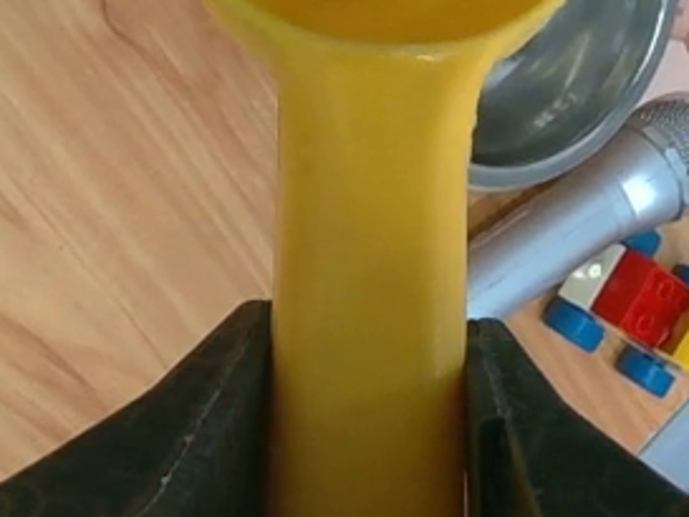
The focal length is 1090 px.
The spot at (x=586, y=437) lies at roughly 0.095 m from the camera.
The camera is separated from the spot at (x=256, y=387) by 0.117 m.
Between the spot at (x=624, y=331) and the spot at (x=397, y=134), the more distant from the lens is the spot at (x=624, y=331).
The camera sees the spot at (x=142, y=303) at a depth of 0.379 m.
